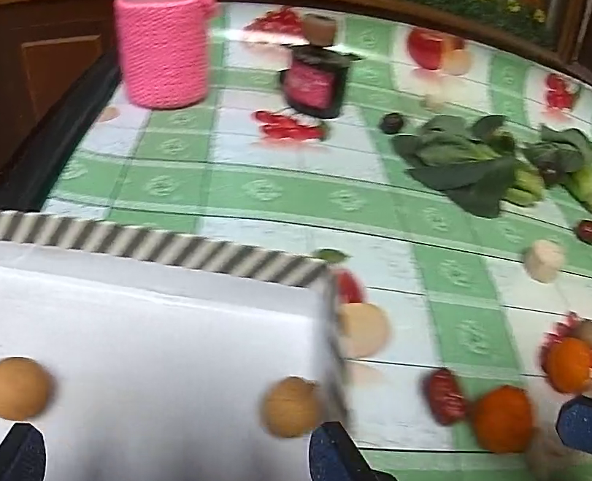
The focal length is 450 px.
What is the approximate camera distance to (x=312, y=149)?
355 mm

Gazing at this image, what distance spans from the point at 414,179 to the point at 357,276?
132mm

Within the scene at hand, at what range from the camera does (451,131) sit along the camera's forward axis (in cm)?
36.7

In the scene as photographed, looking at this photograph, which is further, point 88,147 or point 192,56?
point 192,56

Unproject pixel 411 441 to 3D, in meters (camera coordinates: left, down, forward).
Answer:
(-0.057, 0.088, 0.188)

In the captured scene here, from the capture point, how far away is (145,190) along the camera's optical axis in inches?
11.19

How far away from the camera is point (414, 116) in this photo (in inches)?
17.81

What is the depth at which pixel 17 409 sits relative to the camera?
0.14 meters

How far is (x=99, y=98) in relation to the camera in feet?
1.22

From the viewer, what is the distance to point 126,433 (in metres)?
0.15

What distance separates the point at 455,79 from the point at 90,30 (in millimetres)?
948

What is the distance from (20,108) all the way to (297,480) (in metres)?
1.36

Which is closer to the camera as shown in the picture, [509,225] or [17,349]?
[17,349]

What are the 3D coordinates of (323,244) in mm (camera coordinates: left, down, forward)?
(-17, 2, 272)

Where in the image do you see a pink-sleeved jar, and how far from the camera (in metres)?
[163, 40], 0.328 metres

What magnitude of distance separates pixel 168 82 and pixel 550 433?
1.209 ft

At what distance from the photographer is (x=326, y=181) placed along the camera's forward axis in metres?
0.33

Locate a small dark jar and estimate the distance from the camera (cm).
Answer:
(315, 82), 38.1 cm

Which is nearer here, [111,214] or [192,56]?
[111,214]
